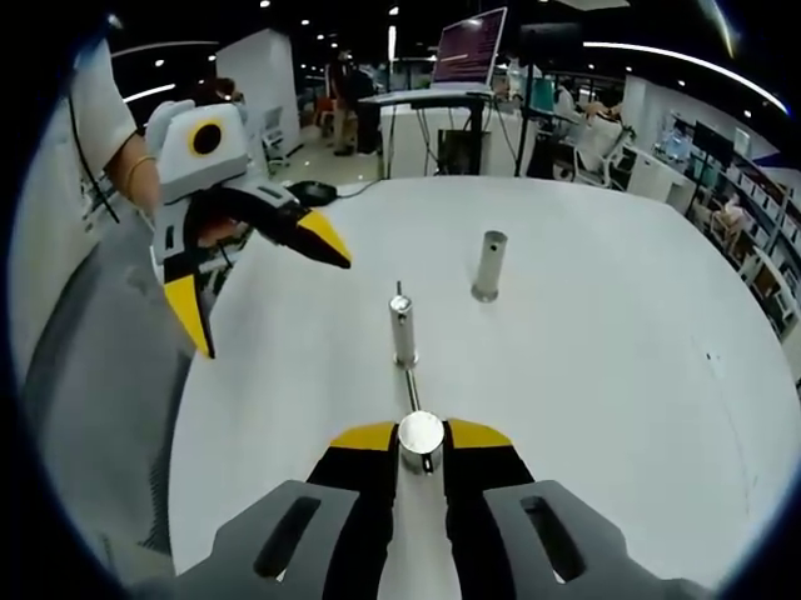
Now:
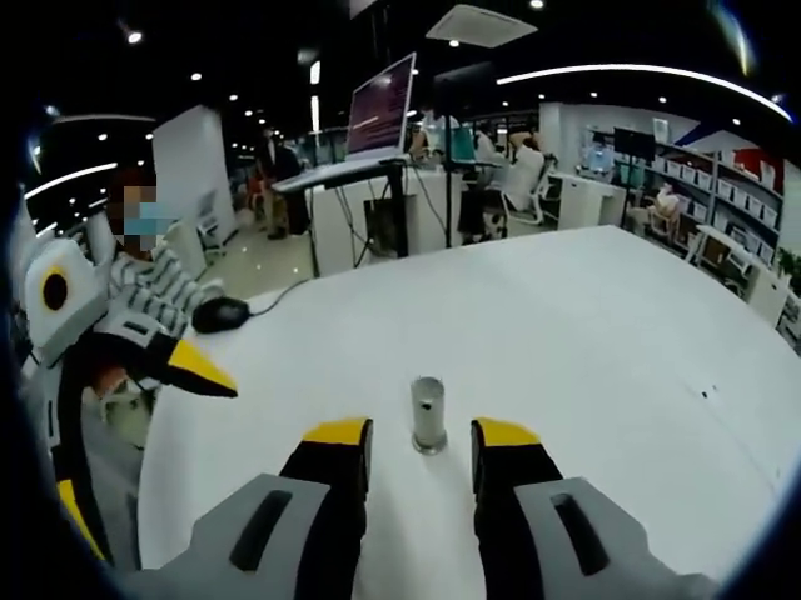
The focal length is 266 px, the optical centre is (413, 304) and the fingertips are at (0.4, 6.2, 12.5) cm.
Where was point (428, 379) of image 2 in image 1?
[497, 233]
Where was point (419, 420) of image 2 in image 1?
[483, 265]
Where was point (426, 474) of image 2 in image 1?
[479, 317]
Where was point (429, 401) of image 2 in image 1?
[496, 244]
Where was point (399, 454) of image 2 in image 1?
[458, 301]
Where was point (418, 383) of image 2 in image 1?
[490, 234]
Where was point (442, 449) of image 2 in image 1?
[494, 301]
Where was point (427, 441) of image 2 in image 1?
[485, 290]
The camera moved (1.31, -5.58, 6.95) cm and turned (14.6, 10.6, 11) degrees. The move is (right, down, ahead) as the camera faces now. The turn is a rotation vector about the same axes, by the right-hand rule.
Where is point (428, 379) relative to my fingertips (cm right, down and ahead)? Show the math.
Same point in image 1: (497, 233)
Lens distortion: too large to triangulate
Estimated depth ≈ 15.1 cm
Right of the camera ≈ 0.9 cm
Down from the camera ≈ 4.4 cm
From the fingertips = (right, down, depth) − fingertips = (0.9, 4.4, 15.1) − (0.4, 6.2, 12.5) = (0.5, -1.8, 2.6) cm
Would the fingertips close on that exact spot? no
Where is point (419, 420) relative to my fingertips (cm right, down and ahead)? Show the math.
Same point in image 1: (483, 265)
Lens distortion: too large to triangulate
Estimated depth ≈ 15.3 cm
Right of the camera ≈ 0.4 cm
Down from the camera ≈ 7.2 cm
From the fingertips = (right, down, depth) − fingertips = (0.4, 7.2, 15.3) − (0.4, 6.2, 12.5) = (0.0, 1.0, 2.8) cm
Would the fingertips close on that exact spot? no
